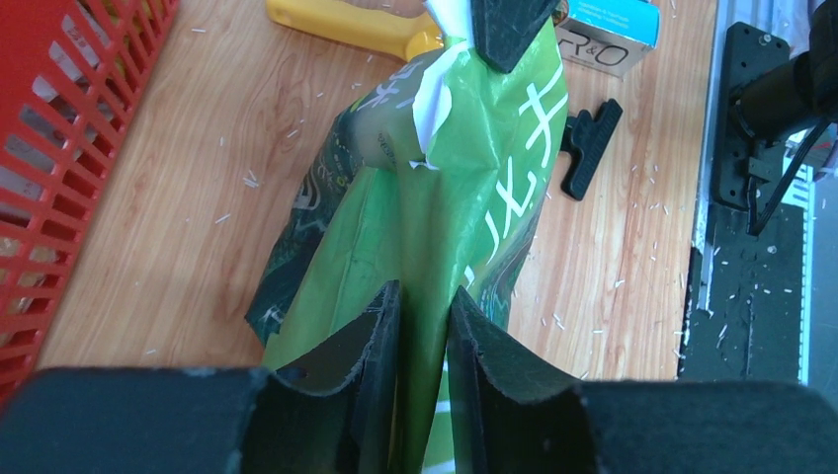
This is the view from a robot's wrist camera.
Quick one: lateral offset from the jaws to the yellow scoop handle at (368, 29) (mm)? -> left: 44 mm
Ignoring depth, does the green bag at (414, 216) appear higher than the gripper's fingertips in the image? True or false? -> true
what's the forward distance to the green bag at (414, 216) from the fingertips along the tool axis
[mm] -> 14 mm
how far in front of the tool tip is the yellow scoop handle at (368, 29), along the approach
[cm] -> 24.6 cm
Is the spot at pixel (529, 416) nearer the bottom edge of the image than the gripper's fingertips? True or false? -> true
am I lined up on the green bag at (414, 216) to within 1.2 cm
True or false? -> false
